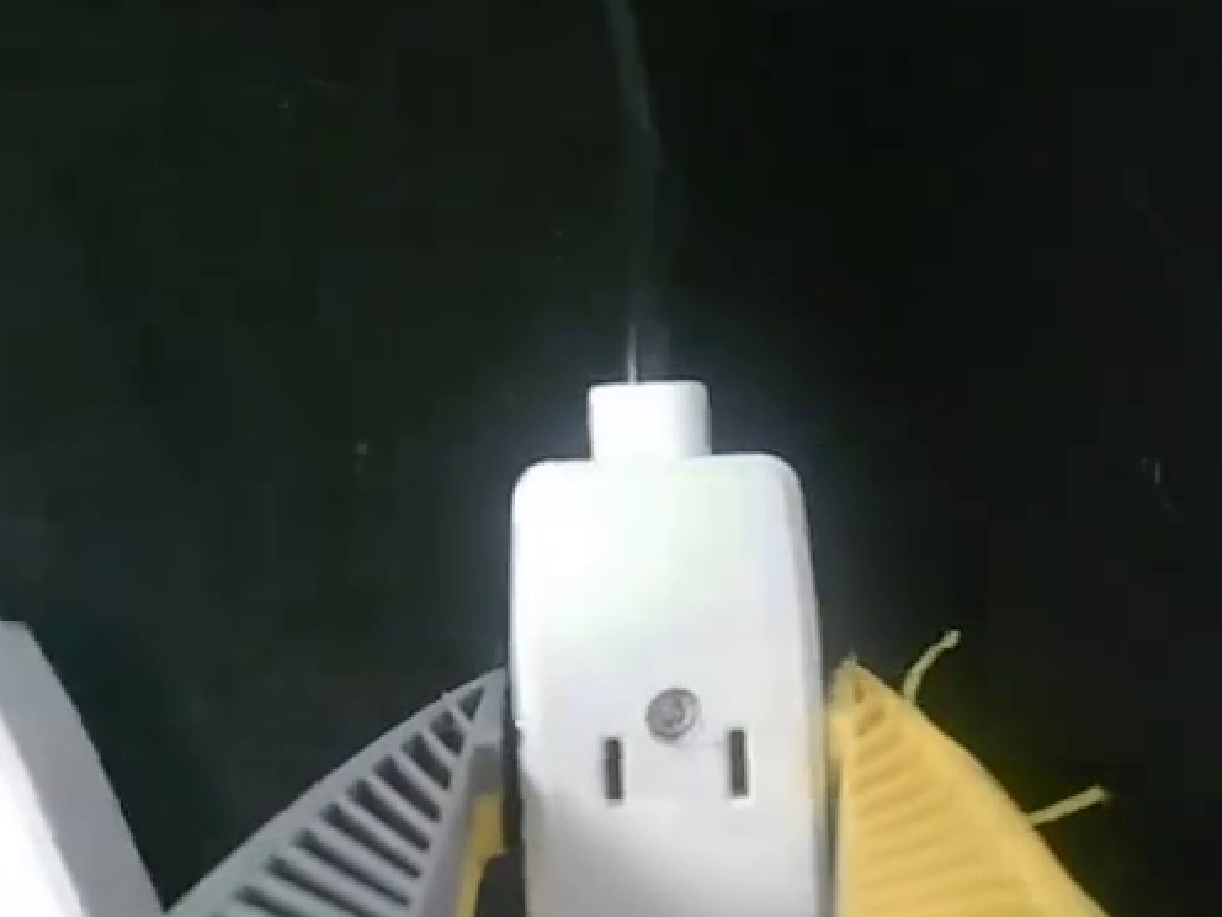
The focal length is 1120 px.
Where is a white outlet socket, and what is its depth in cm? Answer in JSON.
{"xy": [668, 565], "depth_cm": 11.9}
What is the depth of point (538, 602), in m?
0.12
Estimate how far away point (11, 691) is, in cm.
14.7
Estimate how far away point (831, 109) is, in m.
0.17
